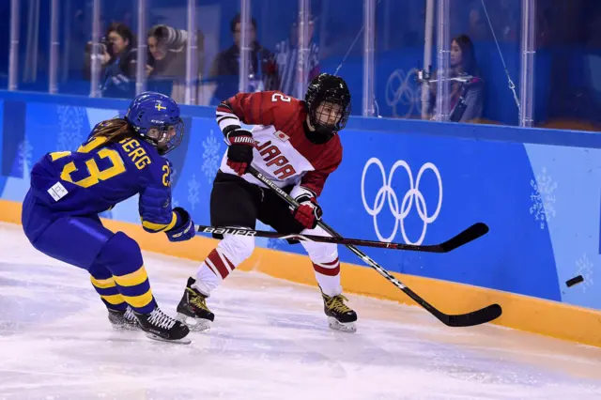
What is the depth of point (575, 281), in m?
8.53
